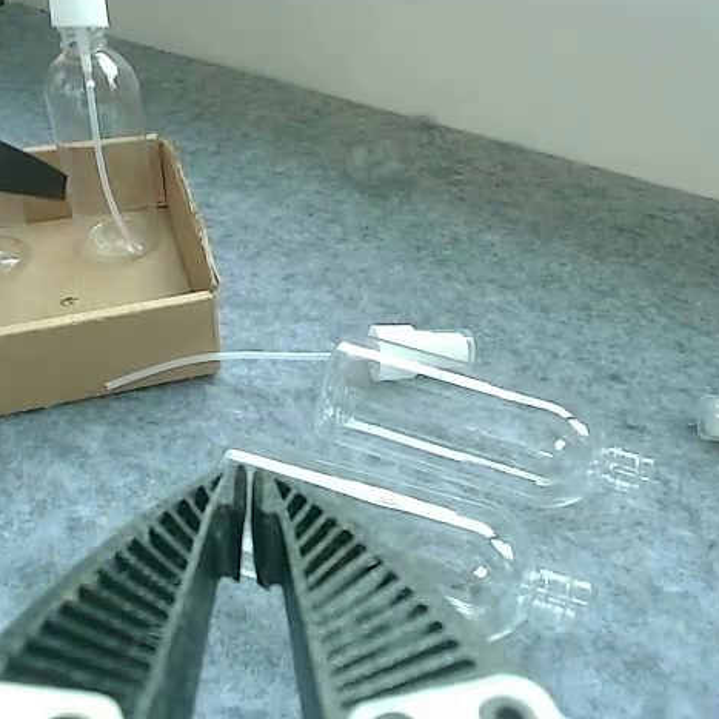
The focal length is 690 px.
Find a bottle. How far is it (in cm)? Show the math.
Position in the image: (91, 83)
Edges: (52, 127), (141, 109)
Apparent span = sqrt((141 - 52)**2 + (127 - 109)**2) = 91 px
Actual span ~ 3.9 cm
Depth = focal length * actual span / apparent span = 690 * 3.9 / 91 = 29.6 cm
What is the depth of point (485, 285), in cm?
33.6
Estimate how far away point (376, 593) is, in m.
0.095
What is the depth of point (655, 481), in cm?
24.9
